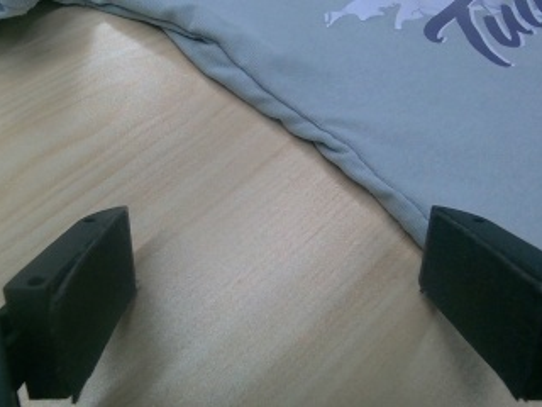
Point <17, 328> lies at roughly six centimetres from the camera.
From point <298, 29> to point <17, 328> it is fourteen centimetres.
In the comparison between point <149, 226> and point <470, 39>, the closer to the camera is point <149, 226>.
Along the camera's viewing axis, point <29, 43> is fourteen centimetres out.
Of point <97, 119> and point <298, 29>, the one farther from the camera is point <298, 29>.
